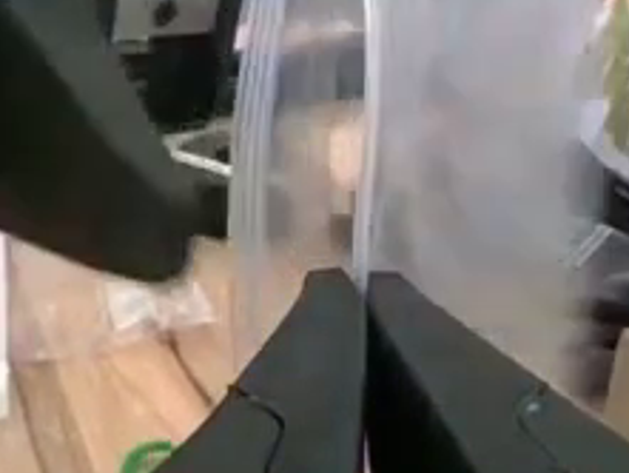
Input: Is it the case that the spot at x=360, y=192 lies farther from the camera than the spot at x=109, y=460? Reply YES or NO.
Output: NO.
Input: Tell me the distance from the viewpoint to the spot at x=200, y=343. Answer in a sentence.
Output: It's about 40.7 cm away.
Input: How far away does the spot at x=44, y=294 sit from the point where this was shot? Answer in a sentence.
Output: I'd estimate 42.4 cm.
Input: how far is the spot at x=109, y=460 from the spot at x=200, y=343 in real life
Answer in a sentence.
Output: My estimate is 7.7 cm.
